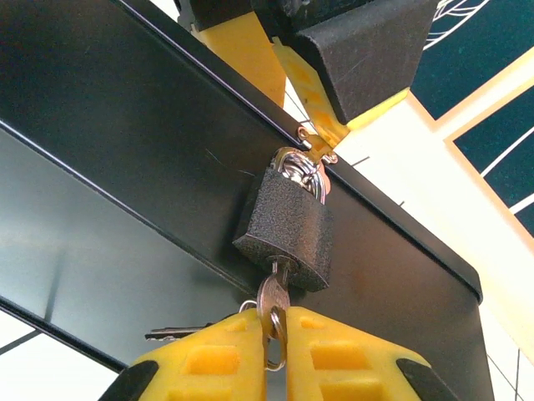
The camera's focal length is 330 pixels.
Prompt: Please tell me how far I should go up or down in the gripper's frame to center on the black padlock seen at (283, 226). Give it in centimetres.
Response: Move the gripper 2 cm up.

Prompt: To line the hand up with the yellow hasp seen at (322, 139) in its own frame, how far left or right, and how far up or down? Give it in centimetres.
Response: The gripper should go 2 cm right and 3 cm up.

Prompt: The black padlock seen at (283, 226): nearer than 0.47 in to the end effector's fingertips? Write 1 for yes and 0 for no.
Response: 0

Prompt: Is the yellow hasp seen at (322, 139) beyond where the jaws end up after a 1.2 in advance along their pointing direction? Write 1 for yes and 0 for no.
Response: 1

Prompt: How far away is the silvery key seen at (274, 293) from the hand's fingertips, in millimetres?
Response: My estimate: 10 mm.

